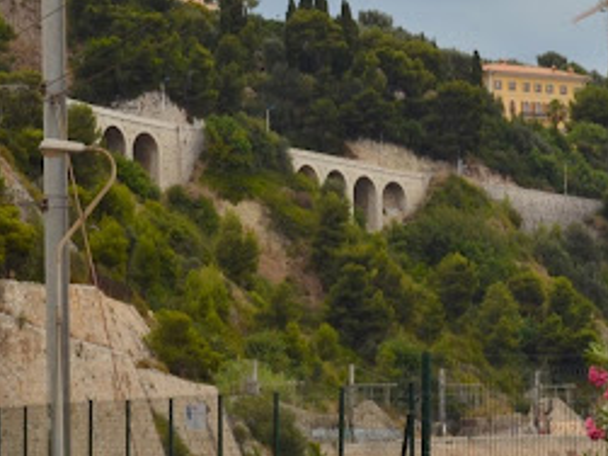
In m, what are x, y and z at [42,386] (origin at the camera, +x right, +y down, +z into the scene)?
(-11.12, 6.76, 76.97)

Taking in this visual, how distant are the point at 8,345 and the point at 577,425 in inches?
2378

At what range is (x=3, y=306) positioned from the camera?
76818 millimetres

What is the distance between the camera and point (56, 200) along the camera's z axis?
24.1 meters

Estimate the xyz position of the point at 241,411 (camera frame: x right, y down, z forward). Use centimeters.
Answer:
(-68, 198, 1950)

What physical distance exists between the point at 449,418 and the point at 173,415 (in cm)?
367

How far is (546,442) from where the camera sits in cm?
1888

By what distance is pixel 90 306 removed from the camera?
247ft

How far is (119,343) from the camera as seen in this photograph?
78004mm

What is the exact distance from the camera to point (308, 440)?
60.8 feet

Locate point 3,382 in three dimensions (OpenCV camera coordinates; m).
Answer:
(-12.56, 6.45, 75.79)

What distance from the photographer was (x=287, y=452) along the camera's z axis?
18579 mm

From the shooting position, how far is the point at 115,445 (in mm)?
24800

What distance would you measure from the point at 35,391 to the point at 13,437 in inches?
1930

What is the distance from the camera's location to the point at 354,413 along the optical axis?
17.9 m
